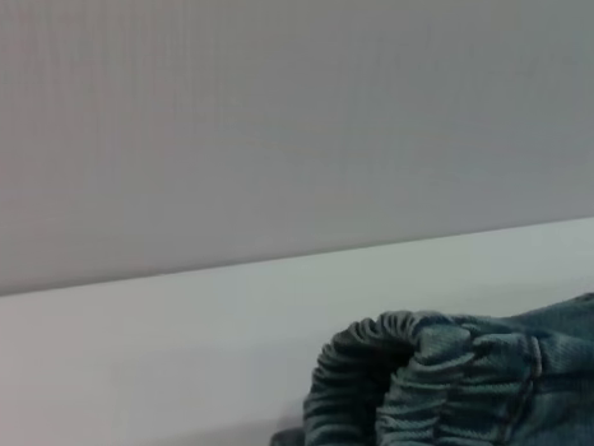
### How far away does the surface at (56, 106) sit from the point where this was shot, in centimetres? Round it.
around 28 centimetres

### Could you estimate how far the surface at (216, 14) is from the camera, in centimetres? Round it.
around 28 centimetres

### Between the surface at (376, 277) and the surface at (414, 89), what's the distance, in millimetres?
around 81 millimetres

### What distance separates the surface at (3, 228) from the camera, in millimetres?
around 300 millimetres

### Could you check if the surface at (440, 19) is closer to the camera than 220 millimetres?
no

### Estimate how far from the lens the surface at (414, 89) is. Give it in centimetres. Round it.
around 32 centimetres

